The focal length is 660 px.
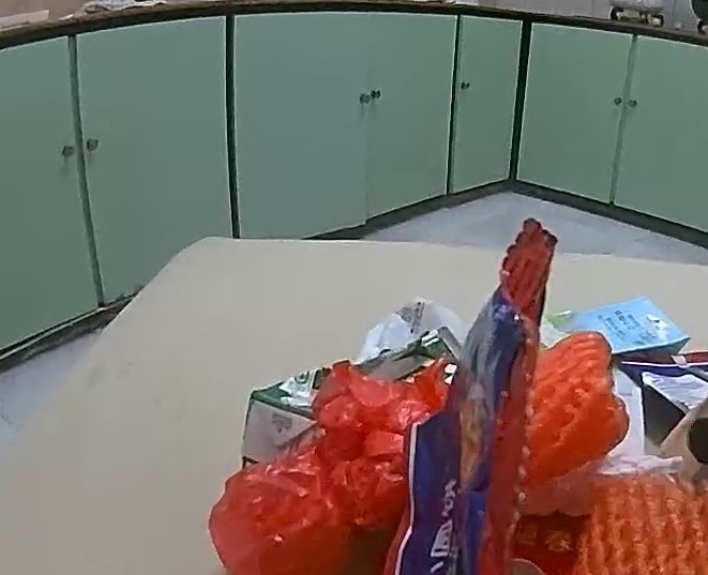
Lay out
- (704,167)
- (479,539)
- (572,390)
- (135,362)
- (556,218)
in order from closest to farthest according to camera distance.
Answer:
(479,539) < (572,390) < (135,362) < (704,167) < (556,218)

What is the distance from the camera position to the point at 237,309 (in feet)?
1.637

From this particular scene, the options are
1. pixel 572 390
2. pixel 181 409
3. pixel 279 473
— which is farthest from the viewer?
pixel 181 409

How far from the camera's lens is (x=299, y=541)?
0.223 metres

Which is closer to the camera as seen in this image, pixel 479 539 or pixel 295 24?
pixel 479 539

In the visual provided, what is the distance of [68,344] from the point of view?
5.188ft

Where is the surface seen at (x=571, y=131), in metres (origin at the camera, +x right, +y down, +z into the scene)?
(0.835, -0.648, 2.493)

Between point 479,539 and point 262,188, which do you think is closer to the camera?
point 479,539

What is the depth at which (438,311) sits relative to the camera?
0.387m

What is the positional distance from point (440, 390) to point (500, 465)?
0.149 meters

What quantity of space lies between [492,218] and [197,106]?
1229 millimetres

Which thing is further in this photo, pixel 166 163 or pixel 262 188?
pixel 262 188

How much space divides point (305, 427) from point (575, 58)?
97.79 inches

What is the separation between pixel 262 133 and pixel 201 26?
0.369 m

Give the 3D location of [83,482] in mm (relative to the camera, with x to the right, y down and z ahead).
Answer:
(-146, 94, 316)

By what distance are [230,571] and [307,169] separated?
5.941ft

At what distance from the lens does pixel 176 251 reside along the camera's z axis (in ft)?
5.730

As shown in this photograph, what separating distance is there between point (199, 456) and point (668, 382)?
26.1 centimetres

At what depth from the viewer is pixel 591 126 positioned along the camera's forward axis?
2.418 meters

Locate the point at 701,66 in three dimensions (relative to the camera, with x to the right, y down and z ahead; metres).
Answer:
(1.169, -0.839, 2.025)

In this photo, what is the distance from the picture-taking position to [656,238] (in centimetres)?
227.0

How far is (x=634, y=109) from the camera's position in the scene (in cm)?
226.0

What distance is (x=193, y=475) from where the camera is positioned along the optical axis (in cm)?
31.9
